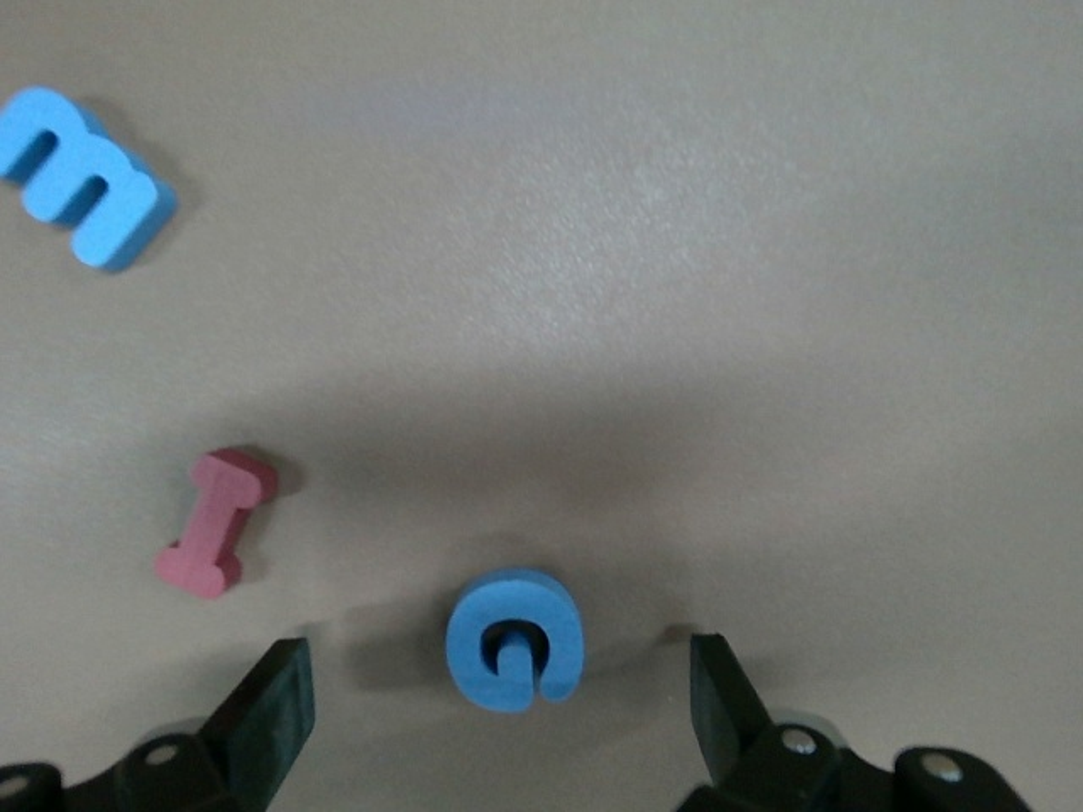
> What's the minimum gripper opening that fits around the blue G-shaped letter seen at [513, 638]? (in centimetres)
Looks like 3.2 centimetres.
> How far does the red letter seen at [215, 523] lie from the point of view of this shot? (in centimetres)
Roughly 14.5 centimetres.
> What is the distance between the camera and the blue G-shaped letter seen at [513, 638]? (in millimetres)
Roughly 150 millimetres.
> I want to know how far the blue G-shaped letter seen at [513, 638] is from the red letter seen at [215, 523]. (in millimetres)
Just about 72 millimetres.
